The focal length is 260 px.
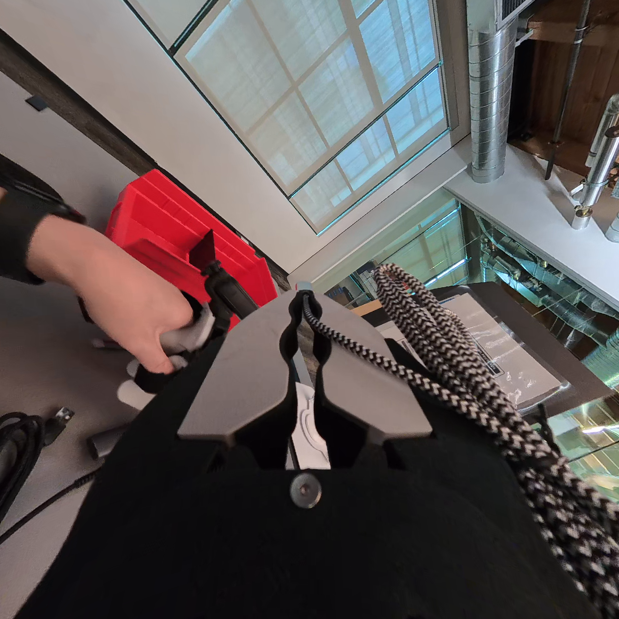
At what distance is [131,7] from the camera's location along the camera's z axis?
1.75 meters

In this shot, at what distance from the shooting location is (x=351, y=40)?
2308 mm

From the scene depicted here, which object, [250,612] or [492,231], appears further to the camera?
[492,231]

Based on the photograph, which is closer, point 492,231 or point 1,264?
point 1,264

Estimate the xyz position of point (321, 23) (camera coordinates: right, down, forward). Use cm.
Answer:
(10.1, -238.2, 216.5)

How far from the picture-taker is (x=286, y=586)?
1.55 inches

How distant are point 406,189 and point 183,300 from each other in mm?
3829

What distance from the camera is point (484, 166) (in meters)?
2.86

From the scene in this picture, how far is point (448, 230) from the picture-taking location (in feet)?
15.05

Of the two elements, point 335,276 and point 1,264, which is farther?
point 335,276

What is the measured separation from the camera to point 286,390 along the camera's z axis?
7.5 cm

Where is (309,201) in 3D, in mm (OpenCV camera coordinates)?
(-6, -1376, 3313)

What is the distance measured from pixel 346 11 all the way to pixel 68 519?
3.33 meters

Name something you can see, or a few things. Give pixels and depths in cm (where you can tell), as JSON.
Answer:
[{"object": "coiled black cable", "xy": [16, 445]}, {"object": "black-and-white braided usb-c cable", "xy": [435, 338]}, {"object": "red bin", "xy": [187, 234], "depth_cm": 52.7}]

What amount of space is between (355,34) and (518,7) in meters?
1.20

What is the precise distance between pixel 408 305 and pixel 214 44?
9.684 ft

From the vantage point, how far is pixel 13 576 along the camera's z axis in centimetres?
16.8

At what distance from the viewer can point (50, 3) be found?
1.63 meters
